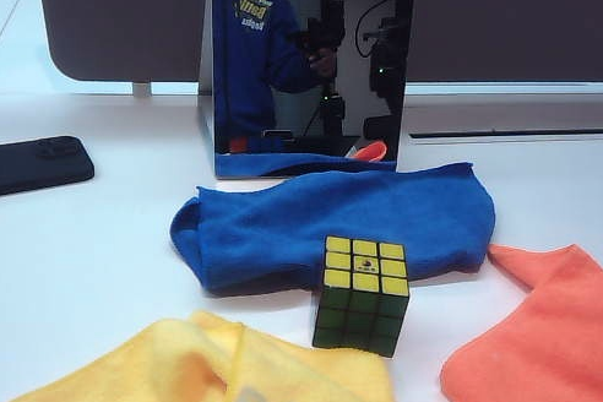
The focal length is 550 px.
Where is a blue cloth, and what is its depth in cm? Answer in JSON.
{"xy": [248, 243], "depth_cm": 42.5}
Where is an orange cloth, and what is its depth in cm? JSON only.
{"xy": [555, 392], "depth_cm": 36.1}
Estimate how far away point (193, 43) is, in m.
0.669
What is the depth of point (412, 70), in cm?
76.3
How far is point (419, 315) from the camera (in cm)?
42.1
